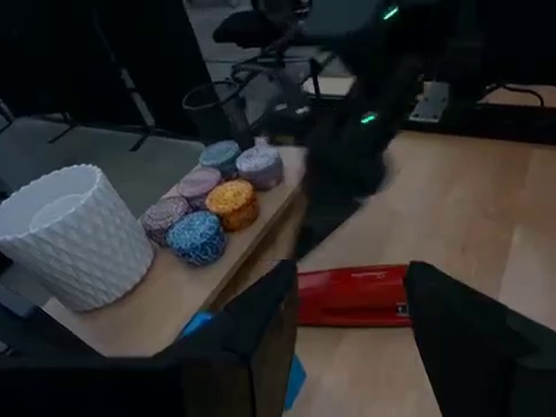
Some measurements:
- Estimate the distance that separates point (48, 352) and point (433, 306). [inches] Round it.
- 12 inches
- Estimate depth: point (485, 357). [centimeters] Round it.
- 6 centimeters
